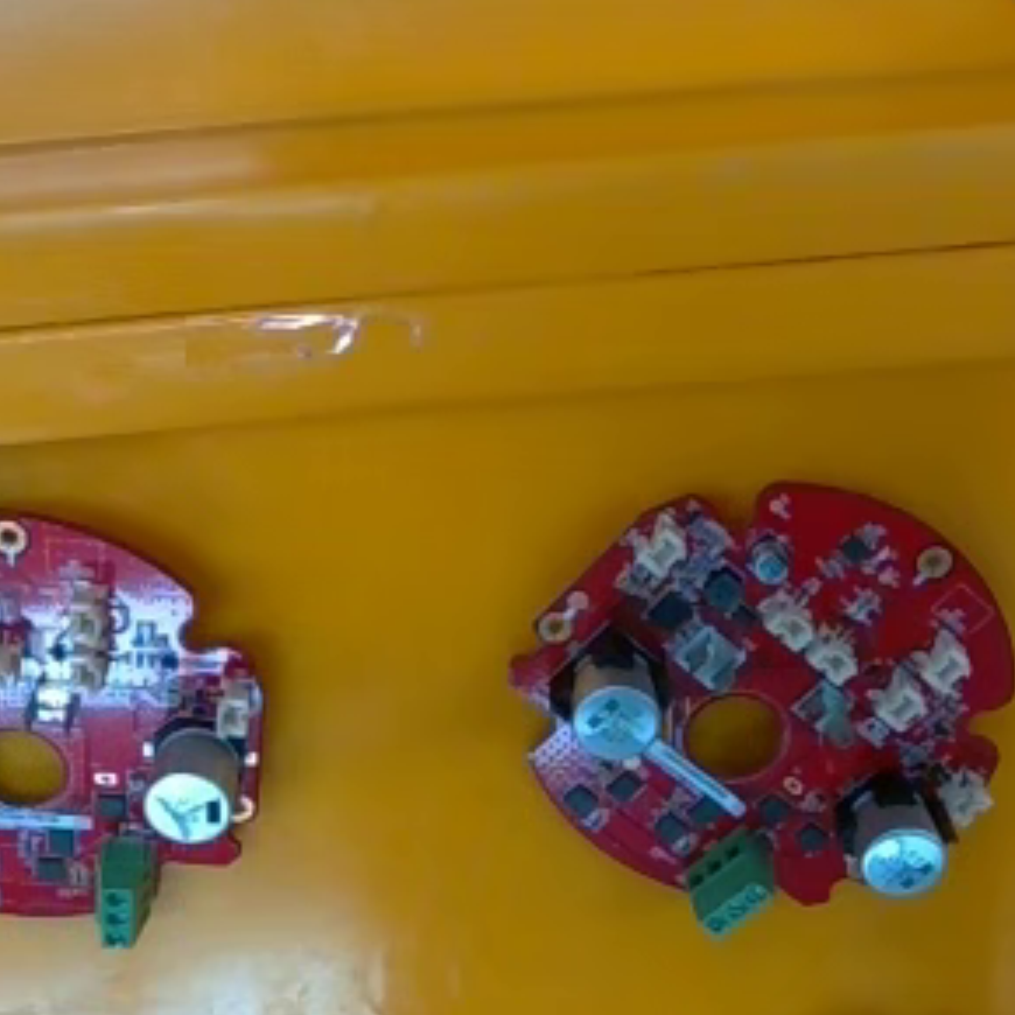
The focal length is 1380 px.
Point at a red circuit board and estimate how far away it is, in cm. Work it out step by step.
Pixel: (817, 610)
Edge pixels: (524, 654), (975, 715)
Apparent span = √((975 - 524)² + (715 - 654)²) = 455 px
Actual span ≈ 8.7 cm
Distance from the camera = focal length × actual span / apparent span = 1380 × 8.7 / 455 = 26.4 cm
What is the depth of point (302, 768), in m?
0.271
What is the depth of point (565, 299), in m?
0.179
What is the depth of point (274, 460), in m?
0.249
